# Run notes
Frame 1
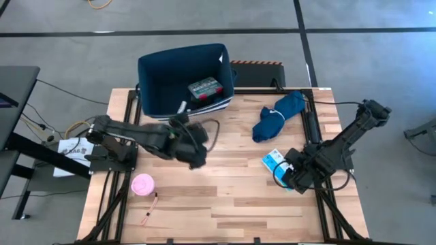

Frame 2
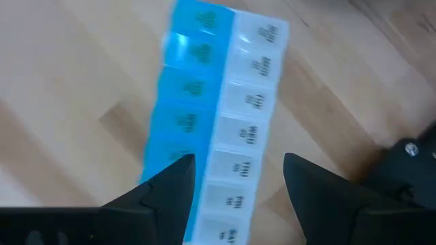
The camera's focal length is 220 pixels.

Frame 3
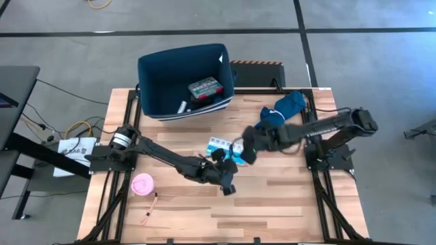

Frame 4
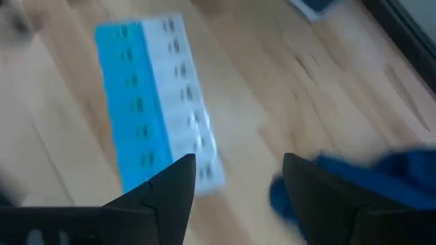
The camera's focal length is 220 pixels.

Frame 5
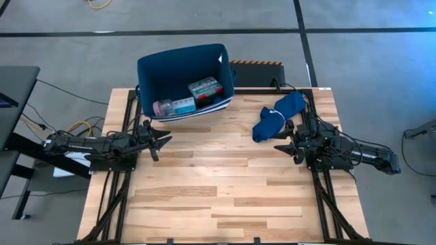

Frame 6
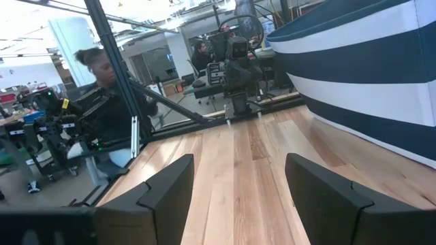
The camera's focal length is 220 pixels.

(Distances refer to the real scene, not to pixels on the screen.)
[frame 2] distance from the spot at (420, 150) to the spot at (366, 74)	82 mm
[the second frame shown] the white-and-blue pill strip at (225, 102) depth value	178 mm
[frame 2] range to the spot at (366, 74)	216 mm
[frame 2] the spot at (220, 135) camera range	179 mm
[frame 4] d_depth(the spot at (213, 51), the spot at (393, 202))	219 mm
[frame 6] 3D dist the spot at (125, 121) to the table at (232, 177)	619 mm
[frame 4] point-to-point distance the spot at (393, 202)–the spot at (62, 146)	270 mm
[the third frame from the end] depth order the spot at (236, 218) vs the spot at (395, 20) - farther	the spot at (395, 20)
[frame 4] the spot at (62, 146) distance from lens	227 mm
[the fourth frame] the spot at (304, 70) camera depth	292 mm
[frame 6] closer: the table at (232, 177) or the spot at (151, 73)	the table at (232, 177)
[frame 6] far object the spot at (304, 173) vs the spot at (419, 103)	the spot at (419, 103)
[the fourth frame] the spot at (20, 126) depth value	225 mm
